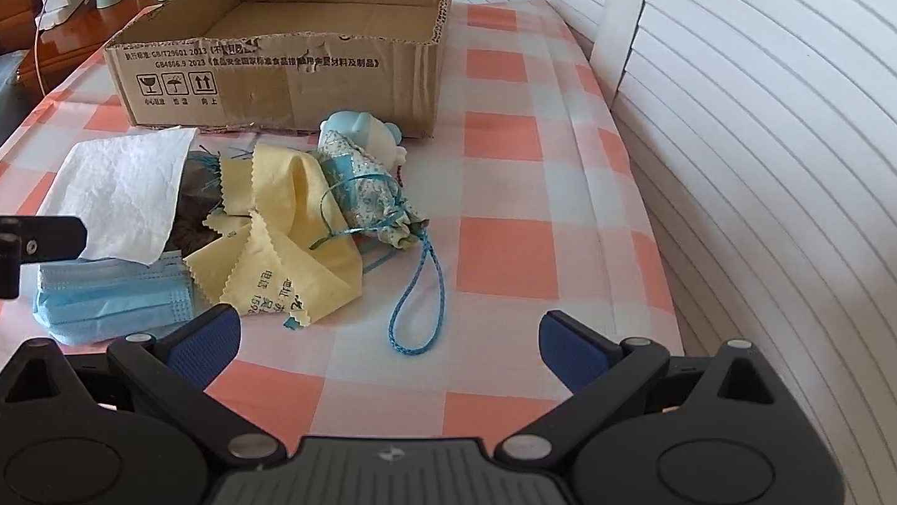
Operator: I'm wondering how far the yellow cloth at (263, 264) is from the blue face mask at (86, 300).
Robot: 0.098 m
Operator: Tell me how far into the scene the yellow cloth at (263, 264) sits, measured from the camera.
Robot: 0.234 m
Operator: Looking at the picture, what's the actual width of the yellow cloth at (263, 264)?
Robot: 0.086 m
Operator: From the camera, how far is the blue face mask?
Robot: 0.195 m
